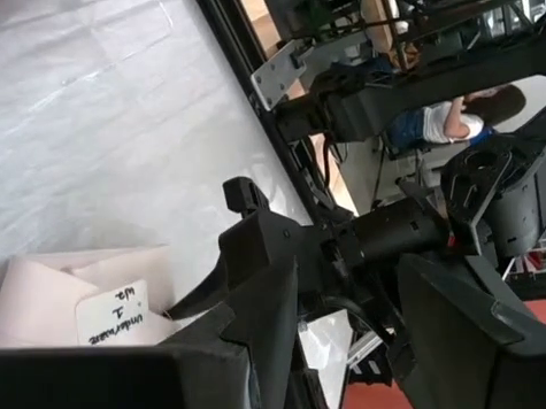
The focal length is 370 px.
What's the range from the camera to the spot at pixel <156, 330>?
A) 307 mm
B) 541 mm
A
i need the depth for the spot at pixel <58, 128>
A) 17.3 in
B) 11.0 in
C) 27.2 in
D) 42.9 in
B
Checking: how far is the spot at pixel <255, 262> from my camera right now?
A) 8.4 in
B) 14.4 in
A
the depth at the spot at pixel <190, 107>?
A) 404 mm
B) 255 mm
A
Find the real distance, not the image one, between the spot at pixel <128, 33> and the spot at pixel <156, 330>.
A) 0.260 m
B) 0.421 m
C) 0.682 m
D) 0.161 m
A
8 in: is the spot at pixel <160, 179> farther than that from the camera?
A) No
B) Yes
B
